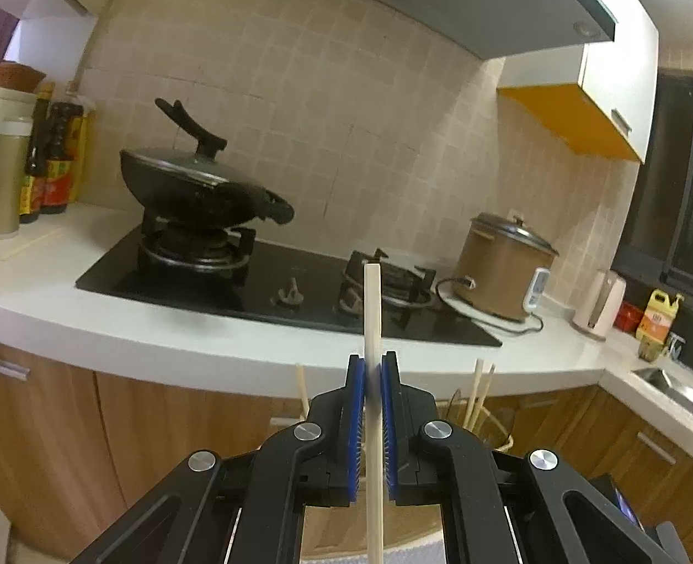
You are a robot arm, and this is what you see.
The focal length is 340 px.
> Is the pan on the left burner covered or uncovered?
It is covered with a lid.
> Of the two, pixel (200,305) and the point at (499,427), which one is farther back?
pixel (200,305)
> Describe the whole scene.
This is a kitchen with a pale counter, a tiled wall and wood-grain cabinets below. A black glass stove sits on the counter, with sauce bottles to its left and cooking appliances and a sink to its right. In the foreground, a black two-fingered gripper holds a pale wooden stick upright.
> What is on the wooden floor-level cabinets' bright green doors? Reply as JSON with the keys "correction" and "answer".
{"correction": "The lower cabinet doors are brown wood-grain, not bright green.", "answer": "They have metallic handles."}
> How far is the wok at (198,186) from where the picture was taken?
43.2 centimetres
